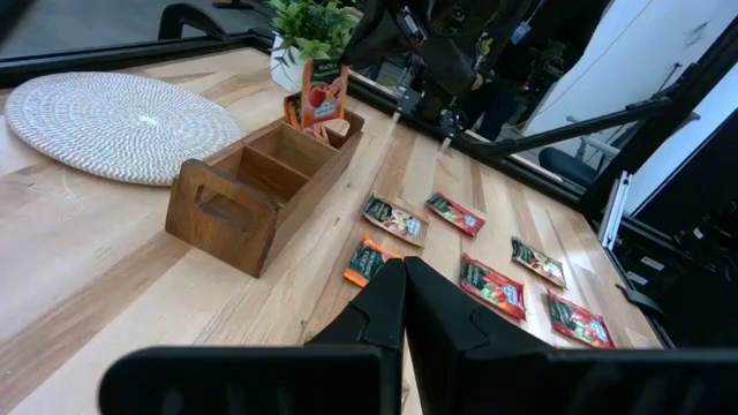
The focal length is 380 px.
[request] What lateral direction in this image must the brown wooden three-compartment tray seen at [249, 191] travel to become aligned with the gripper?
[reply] Right
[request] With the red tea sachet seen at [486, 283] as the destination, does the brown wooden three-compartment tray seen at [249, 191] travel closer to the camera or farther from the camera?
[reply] Farther
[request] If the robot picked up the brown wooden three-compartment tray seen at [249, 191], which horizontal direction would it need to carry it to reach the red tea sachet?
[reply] Right
